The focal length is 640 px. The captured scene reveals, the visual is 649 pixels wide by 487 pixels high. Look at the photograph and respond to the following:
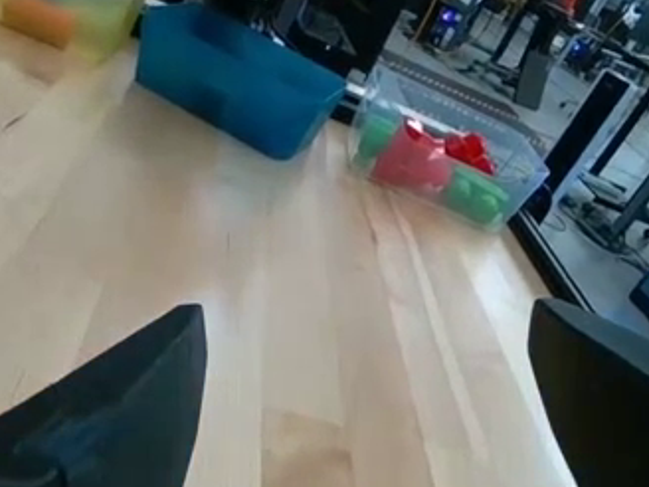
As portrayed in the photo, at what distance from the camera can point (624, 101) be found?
2.670 meters

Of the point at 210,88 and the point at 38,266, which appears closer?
the point at 38,266

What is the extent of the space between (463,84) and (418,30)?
0.630 metres

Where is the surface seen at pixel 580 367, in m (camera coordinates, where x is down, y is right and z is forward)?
(0.018, 0.037, 0.094)

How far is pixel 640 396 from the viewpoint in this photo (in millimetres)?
80

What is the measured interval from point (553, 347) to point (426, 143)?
555mm

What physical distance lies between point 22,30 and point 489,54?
511.5cm

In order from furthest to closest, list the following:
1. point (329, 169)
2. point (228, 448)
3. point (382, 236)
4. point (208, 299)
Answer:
point (329, 169), point (382, 236), point (208, 299), point (228, 448)

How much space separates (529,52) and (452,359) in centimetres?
510.0

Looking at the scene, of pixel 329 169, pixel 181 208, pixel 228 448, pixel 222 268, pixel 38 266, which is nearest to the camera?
pixel 228 448

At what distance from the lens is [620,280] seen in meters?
3.492

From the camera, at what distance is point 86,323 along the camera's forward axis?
31.4 centimetres

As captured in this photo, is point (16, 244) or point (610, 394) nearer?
point (610, 394)

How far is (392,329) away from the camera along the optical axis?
0.438 meters

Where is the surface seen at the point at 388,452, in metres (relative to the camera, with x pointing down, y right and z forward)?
(0.108, 0.033, 0.338)

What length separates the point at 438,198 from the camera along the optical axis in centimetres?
66.4

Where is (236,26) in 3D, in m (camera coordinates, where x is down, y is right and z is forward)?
(-0.228, -0.093, 0.665)

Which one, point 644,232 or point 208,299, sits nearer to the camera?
point 208,299

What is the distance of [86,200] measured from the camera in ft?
1.312

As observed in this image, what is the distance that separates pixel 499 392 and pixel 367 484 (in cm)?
15.4

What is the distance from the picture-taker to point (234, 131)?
584mm

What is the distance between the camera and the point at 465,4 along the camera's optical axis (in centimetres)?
524.0

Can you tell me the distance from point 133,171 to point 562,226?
3737mm
